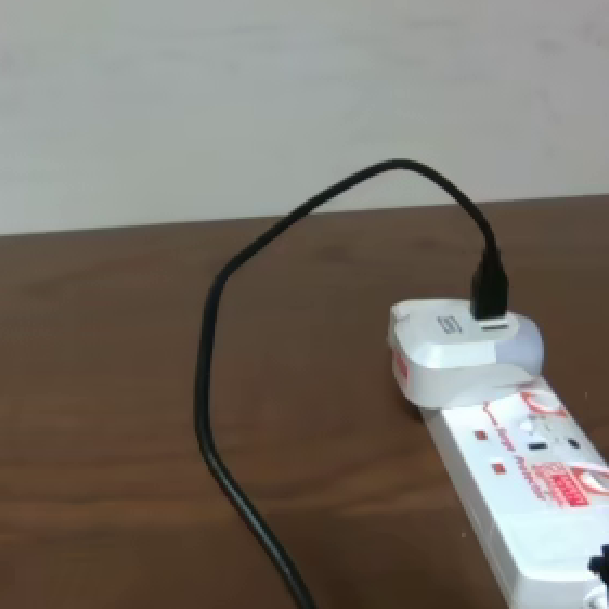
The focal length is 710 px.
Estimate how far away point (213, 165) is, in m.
0.602
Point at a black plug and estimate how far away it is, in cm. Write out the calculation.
Location: (493, 280)
Opposite edges: (489, 248), (489, 319)
Size in pixels = 319 − 248 = 71 px
Physical size ≈ 3.5 cm
Depth = focal length × physical size ÷ size in pixels = 710 × 3.5 ÷ 71 = 35.0 cm
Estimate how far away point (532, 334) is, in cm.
34.2
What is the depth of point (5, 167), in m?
0.590
